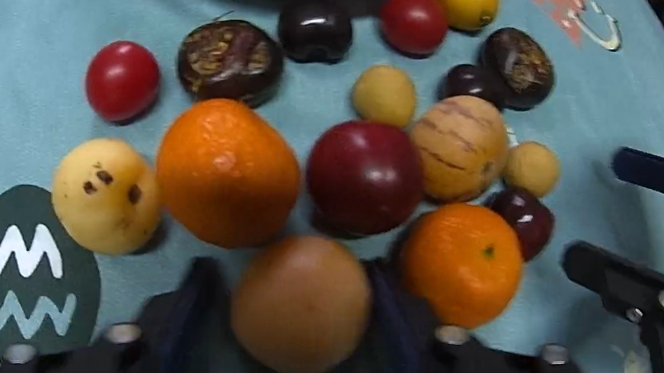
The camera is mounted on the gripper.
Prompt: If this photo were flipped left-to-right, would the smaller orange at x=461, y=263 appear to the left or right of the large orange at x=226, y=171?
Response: Left.

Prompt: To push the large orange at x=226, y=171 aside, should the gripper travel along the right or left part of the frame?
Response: Left.

